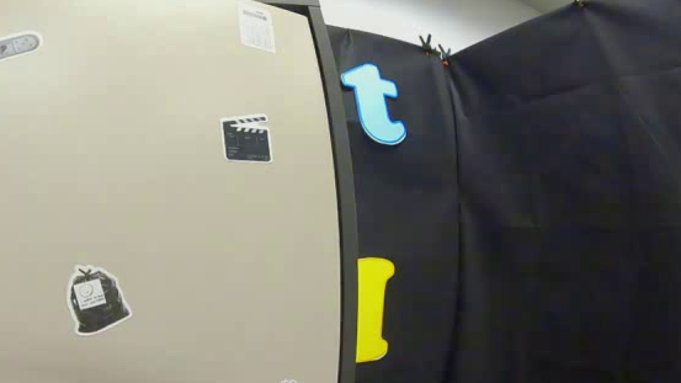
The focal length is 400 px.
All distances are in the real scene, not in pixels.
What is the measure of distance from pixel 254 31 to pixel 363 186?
746 millimetres

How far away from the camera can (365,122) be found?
3.678ft

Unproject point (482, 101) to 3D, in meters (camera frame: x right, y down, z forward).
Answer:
(0.451, -0.319, 1.164)

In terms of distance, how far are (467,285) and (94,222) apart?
1.094 meters

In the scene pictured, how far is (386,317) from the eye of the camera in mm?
1051

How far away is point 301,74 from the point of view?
1.308 ft

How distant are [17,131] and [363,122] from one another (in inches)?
38.03

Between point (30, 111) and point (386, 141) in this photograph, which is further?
point (386, 141)

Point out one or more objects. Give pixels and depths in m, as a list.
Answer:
- shoe cabinet door (126, 291): 0.246 m

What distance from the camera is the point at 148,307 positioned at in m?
0.255

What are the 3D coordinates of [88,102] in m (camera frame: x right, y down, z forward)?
(-0.176, -0.084, 0.250)

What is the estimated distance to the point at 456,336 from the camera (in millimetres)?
1124

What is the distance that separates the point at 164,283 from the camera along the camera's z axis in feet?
0.877

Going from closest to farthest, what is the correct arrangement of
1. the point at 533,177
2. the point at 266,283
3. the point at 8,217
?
the point at 8,217 < the point at 266,283 < the point at 533,177

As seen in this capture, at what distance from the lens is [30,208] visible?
0.685ft

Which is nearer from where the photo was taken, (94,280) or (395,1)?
(94,280)

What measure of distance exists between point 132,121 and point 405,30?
4.102 feet

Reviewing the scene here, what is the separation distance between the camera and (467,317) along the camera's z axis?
1.113 metres
